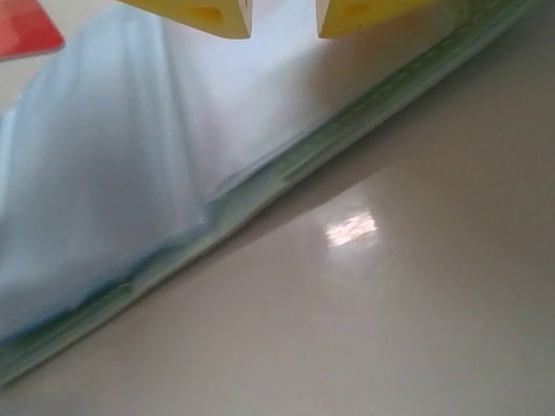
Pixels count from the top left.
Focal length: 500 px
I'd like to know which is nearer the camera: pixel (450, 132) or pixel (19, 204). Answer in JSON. {"estimate": "pixel (450, 132)"}
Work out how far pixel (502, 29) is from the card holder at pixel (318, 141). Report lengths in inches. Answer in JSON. {"estimate_in": 1.5}
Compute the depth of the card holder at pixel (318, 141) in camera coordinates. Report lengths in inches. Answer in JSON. {"estimate_in": 3.8}
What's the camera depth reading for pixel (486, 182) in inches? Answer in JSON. {"estimate_in": 3.1}
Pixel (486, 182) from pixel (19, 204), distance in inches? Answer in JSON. {"estimate_in": 5.2}
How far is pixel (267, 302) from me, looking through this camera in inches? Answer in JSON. {"estimate_in": 3.7}
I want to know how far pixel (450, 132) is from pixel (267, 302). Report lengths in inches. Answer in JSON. {"estimate_in": 1.8}
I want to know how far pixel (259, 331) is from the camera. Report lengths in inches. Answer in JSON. {"estimate_in": 3.6}
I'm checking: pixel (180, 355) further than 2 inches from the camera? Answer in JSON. {"estimate": true}
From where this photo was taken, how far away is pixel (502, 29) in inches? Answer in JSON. {"estimate_in": 3.4}
